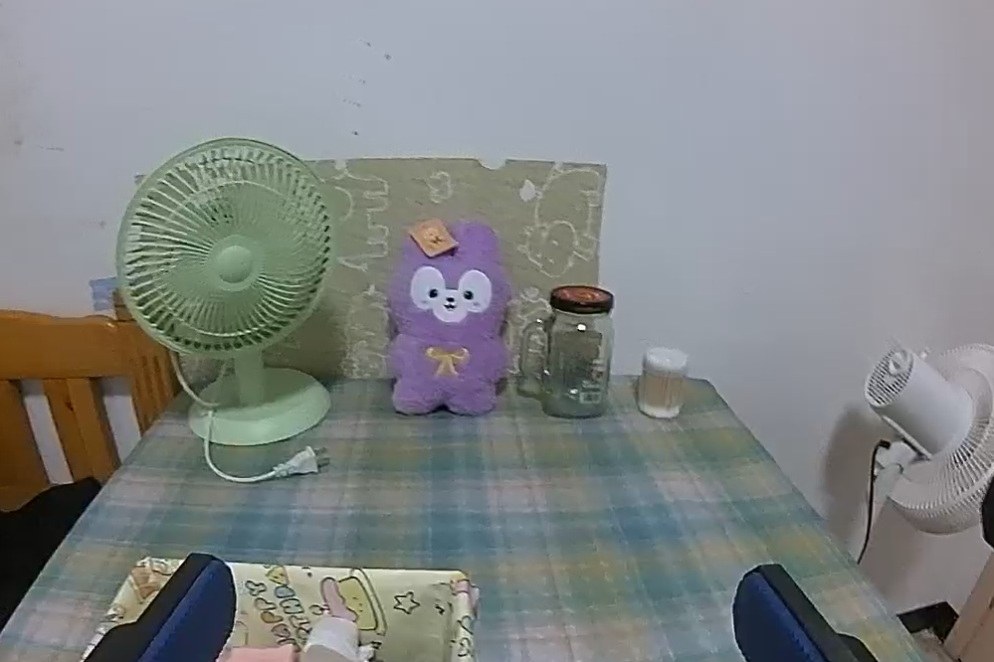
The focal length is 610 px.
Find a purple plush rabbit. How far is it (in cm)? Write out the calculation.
Position in the image: (447, 328)
Edges: (449, 227), (449, 412)
Apparent size = 412 - 227 = 185 px
Real size: about 21.4 cm
Distance = focal length * real size / apparent size = 610 * 21.4 / 185 = 70.6 cm
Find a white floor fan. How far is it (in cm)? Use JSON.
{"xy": [962, 437], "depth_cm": 64.9}
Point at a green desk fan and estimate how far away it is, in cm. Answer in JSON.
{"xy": [231, 288], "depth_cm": 52.1}
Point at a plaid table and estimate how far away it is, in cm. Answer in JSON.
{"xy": [574, 537], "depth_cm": 50.3}
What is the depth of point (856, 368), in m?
0.837
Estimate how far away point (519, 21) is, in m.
0.623
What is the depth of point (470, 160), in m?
0.692
